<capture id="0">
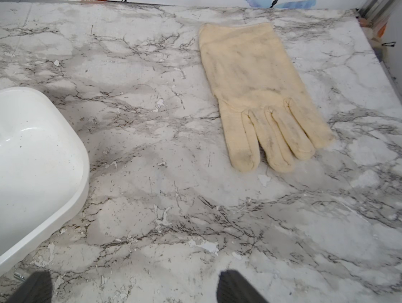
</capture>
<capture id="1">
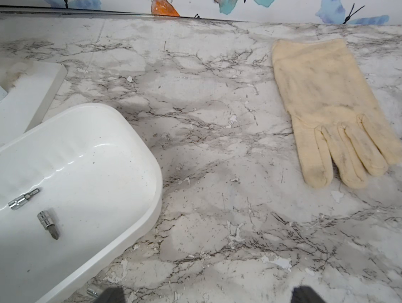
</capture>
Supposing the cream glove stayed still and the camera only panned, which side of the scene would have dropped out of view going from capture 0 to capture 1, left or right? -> right
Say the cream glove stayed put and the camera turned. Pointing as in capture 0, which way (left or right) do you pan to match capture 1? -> left
